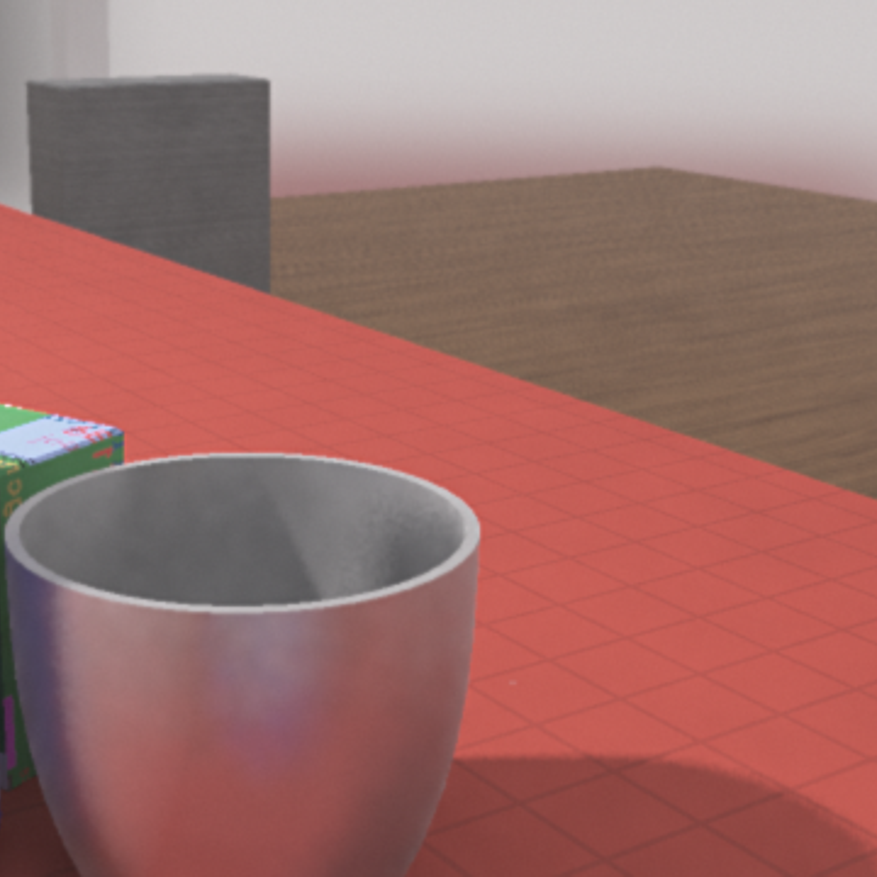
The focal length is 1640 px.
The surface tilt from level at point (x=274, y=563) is 86°.
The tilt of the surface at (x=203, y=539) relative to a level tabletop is 88°.
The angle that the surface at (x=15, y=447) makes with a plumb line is 90°.
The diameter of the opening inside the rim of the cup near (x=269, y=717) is 74 millimetres.
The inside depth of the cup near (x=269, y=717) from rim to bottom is 61 millimetres.
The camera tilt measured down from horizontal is 16°.
